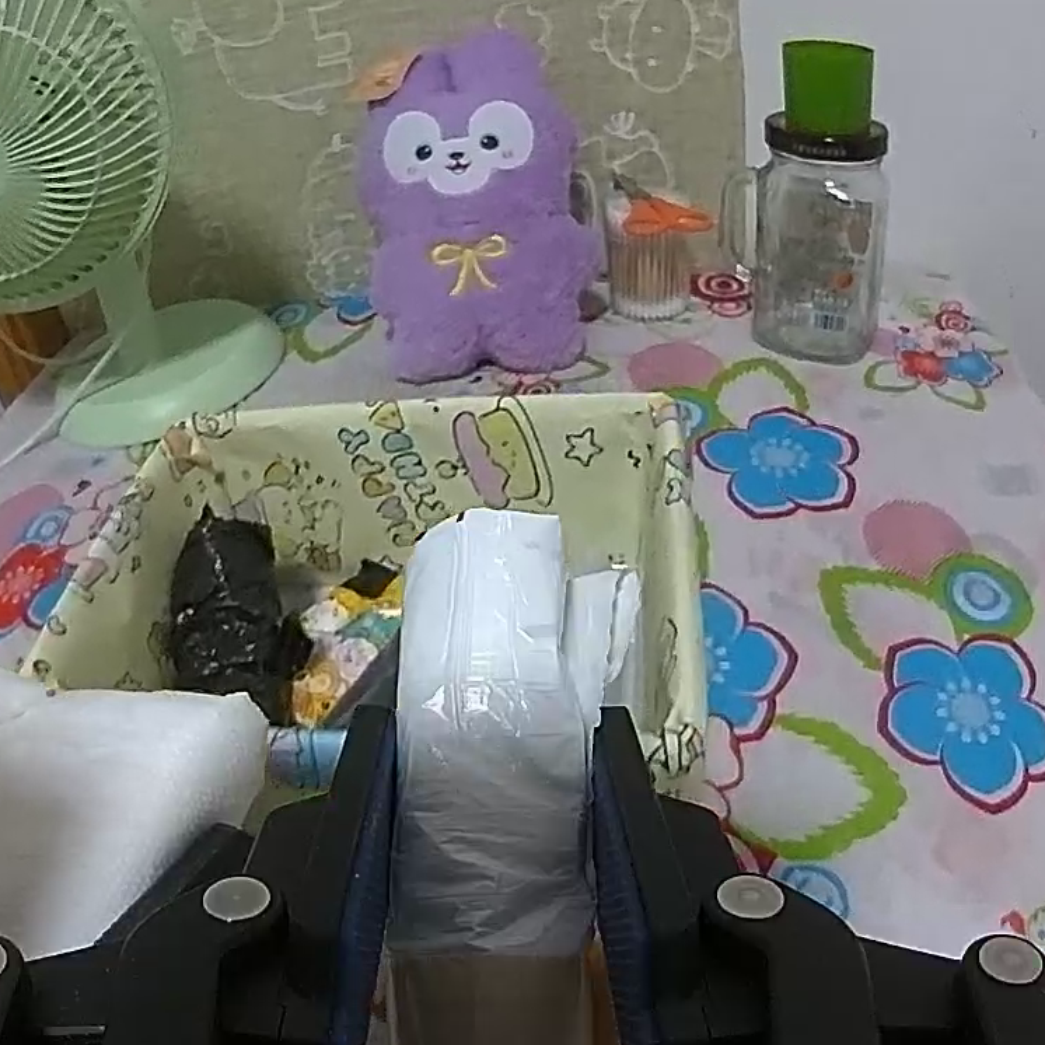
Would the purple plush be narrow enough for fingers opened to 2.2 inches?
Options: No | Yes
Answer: No
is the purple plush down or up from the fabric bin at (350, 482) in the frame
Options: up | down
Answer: up
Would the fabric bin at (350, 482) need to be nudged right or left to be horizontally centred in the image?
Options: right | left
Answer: right
